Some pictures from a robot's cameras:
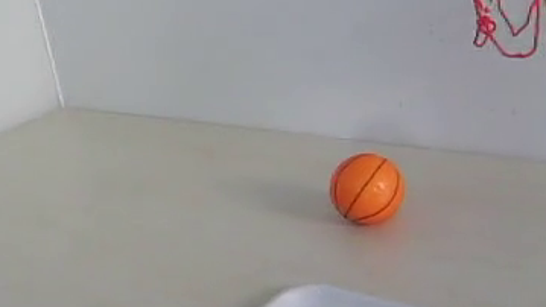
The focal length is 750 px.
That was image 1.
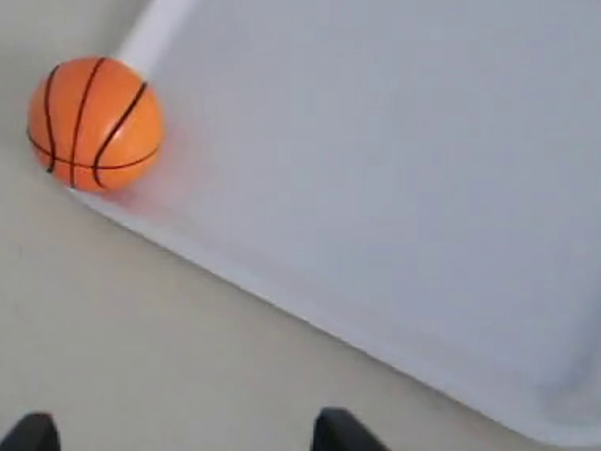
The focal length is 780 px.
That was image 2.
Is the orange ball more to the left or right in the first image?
right

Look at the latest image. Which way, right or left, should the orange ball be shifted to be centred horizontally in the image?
right

